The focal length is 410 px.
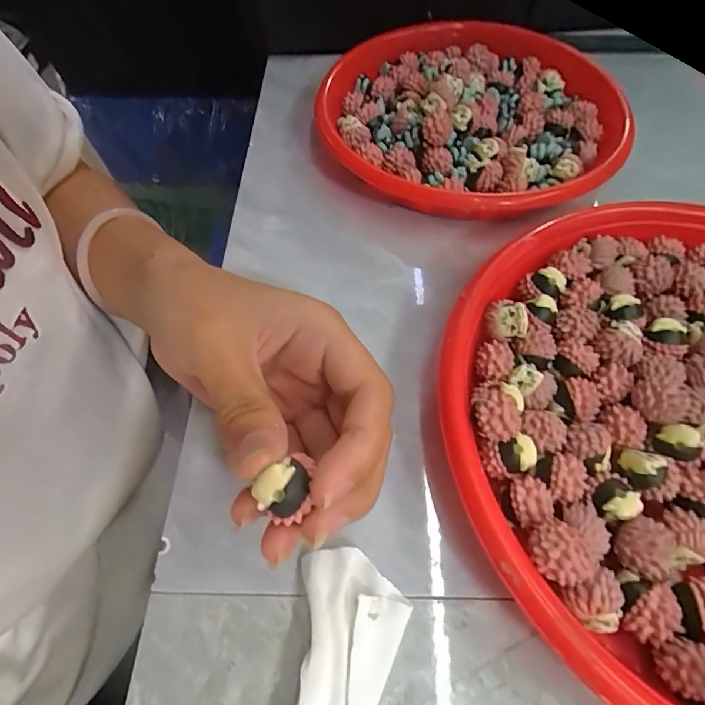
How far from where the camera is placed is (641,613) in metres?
0.137

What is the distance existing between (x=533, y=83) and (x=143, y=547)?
1.390 ft

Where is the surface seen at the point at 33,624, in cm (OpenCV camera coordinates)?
(-18.6, 15.8, 24.0)

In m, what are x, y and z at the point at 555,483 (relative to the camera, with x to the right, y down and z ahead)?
(0.078, 0.051, 0.159)

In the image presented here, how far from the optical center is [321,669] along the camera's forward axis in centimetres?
13.9

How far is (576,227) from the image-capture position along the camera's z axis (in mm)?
216

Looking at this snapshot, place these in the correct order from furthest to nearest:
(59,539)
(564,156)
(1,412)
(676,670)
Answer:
(564,156) → (59,539) → (1,412) → (676,670)

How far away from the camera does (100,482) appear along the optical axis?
0.247 metres

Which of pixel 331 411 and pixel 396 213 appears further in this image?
pixel 396 213

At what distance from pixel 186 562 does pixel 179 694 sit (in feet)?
0.135

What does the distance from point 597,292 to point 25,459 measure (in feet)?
0.958

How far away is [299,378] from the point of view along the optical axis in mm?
158

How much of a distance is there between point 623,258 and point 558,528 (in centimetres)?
15.0

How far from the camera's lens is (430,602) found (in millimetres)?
155

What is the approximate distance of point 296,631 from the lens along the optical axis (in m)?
0.152

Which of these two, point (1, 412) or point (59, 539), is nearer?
point (1, 412)

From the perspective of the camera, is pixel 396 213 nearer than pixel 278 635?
No

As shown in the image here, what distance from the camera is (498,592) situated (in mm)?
157

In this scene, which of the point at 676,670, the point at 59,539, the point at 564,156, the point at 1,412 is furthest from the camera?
the point at 564,156

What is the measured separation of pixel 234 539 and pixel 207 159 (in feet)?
3.234

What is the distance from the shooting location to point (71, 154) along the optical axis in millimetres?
268

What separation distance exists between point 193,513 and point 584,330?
19.3 centimetres

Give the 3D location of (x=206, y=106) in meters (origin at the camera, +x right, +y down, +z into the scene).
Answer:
(-0.318, -0.535, 0.895)
